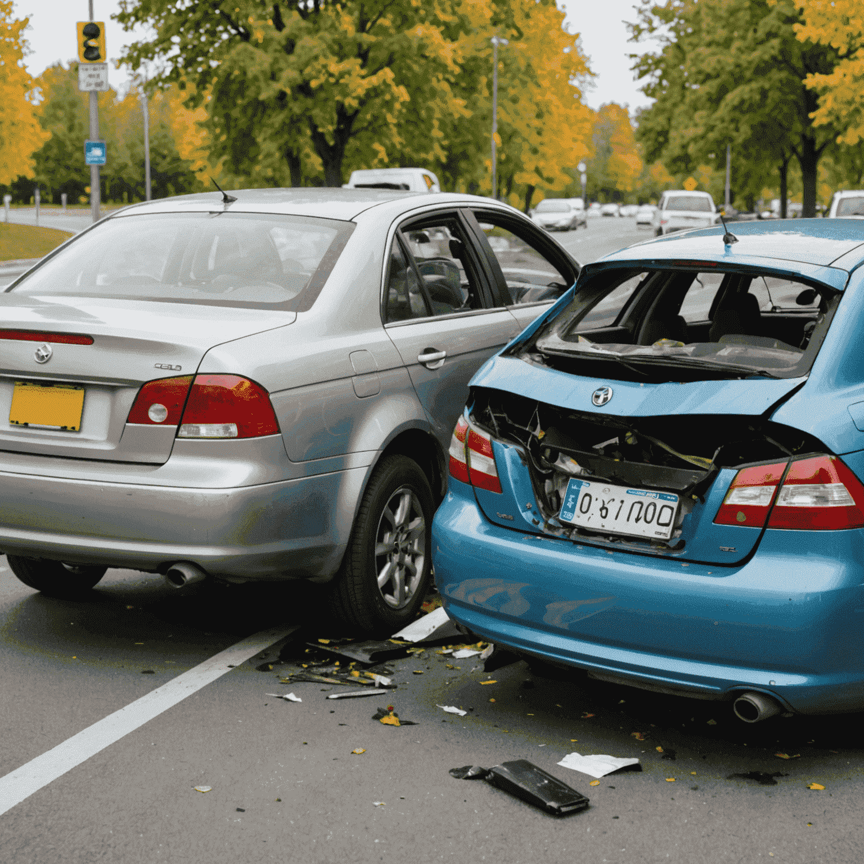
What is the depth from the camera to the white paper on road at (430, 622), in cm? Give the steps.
Edges: (393, 638), (443, 608)
Actual size across the view ≈ 24.6 cm
Size in pixels = √((443 - 393)² + (638 - 608)²) = 58 px
Focal length ≈ 1210 px
Depth = focal length × actual size / size in pixels = 1210 × 24.6 / 58 = 513.2 cm
